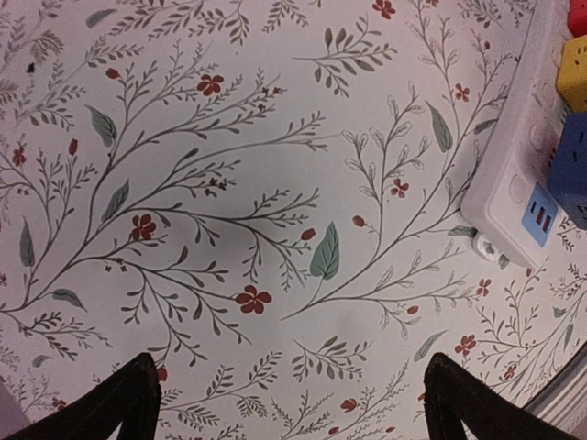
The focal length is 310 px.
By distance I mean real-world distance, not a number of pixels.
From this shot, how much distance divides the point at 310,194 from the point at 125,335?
144 millimetres

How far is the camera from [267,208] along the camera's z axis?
0.173m

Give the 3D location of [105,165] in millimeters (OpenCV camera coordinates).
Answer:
(-108, -29, 160)

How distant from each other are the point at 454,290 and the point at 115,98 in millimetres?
252

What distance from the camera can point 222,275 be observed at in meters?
0.172

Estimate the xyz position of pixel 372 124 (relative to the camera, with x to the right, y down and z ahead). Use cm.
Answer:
(4.9, -5.5, 17.8)

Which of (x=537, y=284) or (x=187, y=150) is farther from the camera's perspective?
(x=537, y=284)

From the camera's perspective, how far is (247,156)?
170 millimetres

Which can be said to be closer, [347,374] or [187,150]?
[187,150]

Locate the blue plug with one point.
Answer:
[572, 169]

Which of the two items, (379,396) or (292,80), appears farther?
(379,396)

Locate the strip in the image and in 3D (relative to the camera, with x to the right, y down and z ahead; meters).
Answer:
(513, 184), at (0.138, -0.019, 0.160)

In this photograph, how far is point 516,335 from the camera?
8.09 inches

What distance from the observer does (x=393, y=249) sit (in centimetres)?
18.4

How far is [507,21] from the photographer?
0.617 ft

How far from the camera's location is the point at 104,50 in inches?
6.06

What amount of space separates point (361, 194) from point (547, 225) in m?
0.138

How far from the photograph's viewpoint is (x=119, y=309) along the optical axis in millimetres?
165

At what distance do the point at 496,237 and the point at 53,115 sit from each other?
292mm
